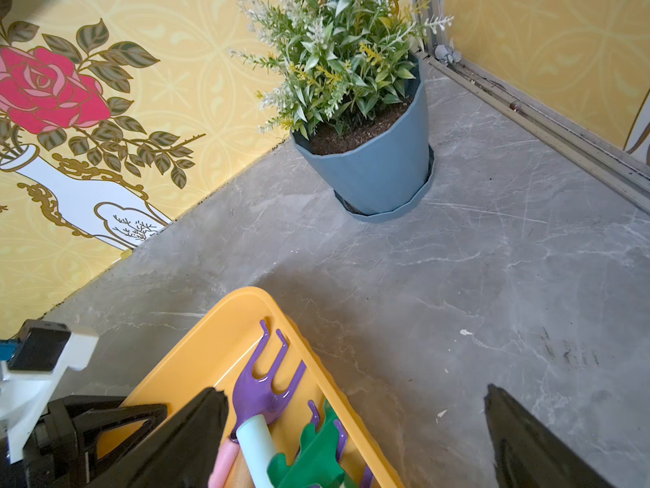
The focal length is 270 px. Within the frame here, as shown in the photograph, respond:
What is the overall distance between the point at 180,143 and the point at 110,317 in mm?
317

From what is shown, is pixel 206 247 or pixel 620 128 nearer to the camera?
pixel 620 128

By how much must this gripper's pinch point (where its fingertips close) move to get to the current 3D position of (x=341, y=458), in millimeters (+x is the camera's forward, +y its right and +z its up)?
(140, 8, -122)

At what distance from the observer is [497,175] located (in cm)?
30.2

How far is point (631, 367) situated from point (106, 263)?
82.5 cm

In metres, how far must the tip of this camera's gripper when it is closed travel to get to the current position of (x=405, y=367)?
0.189

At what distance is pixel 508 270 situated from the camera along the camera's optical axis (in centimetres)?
25.6

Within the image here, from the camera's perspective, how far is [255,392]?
0.959 ft

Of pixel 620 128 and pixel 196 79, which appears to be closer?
pixel 620 128

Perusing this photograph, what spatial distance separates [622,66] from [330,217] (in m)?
0.340

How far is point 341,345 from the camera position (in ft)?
0.981

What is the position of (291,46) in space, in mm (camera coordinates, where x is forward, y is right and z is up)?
(218, -25, 144)

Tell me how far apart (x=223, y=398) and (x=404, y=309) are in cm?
22.0

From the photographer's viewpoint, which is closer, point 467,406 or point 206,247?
point 467,406

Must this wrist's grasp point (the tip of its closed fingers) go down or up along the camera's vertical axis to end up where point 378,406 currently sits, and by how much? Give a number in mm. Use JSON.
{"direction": "down", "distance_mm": 91}

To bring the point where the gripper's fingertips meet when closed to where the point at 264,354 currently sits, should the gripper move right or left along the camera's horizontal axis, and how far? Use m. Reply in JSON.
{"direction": "left", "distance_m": 0.075}

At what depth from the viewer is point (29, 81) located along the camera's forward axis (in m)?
0.402

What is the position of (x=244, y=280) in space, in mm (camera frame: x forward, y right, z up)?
(404, -114, -49)

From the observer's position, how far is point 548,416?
7.76 inches

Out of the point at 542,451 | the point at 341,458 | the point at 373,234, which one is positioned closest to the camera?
the point at 542,451

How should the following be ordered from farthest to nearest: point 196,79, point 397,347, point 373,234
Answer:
point 196,79 → point 373,234 → point 397,347

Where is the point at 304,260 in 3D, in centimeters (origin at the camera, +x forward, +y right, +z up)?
(37.2, -2.6, -2.1)

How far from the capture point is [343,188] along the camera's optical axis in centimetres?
28.6

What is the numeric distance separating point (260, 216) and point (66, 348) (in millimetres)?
265

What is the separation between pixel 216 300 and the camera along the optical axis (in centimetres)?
41.0

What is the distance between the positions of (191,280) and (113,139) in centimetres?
25.3

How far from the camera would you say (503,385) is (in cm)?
21.8
